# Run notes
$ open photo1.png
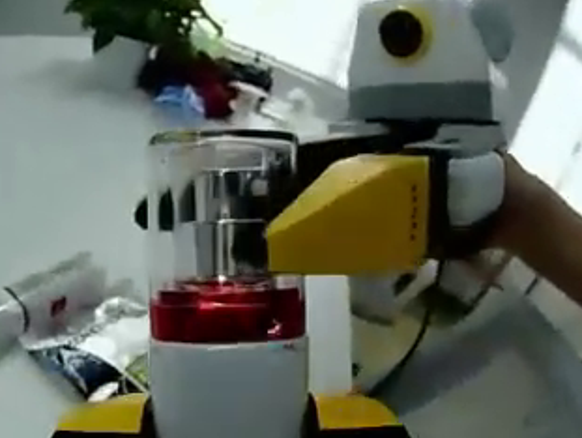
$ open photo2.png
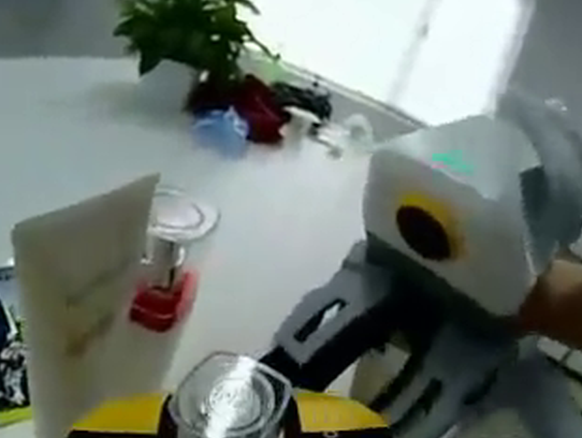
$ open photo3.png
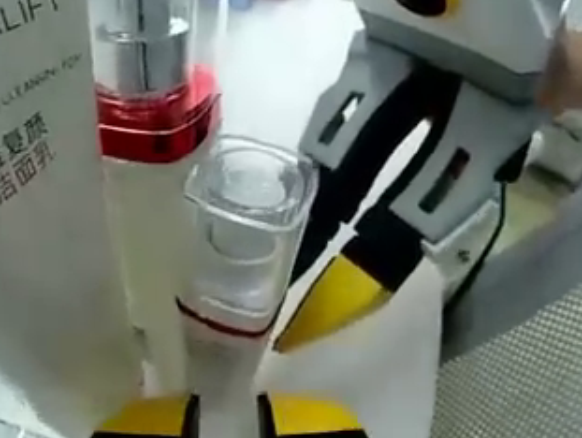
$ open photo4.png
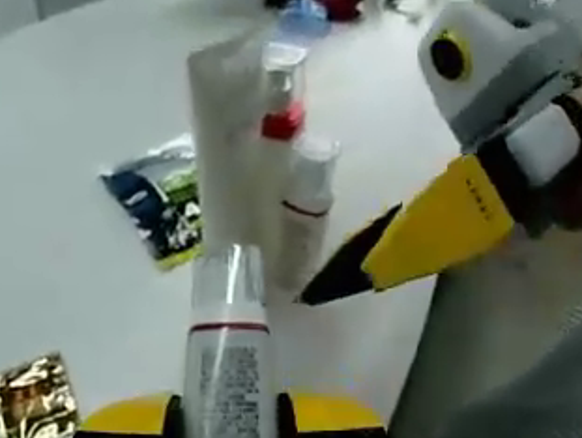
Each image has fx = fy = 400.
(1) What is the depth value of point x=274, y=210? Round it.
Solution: Around 25 cm.
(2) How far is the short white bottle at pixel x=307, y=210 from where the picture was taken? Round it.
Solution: Around 24 cm.
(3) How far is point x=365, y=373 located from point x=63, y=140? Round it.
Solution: Around 42 cm.
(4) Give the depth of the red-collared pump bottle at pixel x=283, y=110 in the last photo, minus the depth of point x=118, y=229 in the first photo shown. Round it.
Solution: -14 cm.
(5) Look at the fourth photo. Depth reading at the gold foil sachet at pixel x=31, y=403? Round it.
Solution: Around 20 cm.
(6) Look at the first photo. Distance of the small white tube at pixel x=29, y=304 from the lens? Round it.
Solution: Around 21 cm.
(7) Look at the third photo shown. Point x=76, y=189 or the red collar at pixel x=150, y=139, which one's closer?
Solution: Point x=76, y=189.
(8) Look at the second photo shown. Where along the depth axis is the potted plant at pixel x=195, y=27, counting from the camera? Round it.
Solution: Around 83 cm.
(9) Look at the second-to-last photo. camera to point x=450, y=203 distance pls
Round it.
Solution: Around 13 cm.
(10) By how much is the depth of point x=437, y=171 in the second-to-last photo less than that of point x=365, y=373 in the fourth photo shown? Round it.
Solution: 12 cm.
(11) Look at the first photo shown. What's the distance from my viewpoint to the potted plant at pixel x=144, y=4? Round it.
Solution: Around 73 cm.
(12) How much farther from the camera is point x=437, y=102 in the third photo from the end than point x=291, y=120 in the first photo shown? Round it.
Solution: 75 cm.
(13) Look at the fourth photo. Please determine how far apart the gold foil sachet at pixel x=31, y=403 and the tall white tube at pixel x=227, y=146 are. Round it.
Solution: Around 21 cm.
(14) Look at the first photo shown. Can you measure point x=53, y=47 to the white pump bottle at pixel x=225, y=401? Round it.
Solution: Around 134 cm.
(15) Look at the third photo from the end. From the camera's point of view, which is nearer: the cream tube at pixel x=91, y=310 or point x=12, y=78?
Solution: The cream tube at pixel x=91, y=310.
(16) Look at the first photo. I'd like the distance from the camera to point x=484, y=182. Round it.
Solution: Around 12 cm.
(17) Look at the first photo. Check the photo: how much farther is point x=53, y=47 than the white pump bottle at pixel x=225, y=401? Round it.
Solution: Around 95 cm.
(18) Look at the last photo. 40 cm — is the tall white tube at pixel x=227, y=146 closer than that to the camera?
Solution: Yes.
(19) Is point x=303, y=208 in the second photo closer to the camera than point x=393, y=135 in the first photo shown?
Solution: No.
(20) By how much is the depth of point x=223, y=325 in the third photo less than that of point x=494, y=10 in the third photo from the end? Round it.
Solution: 177 cm.
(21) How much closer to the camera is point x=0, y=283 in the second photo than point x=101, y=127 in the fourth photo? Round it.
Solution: 19 cm.
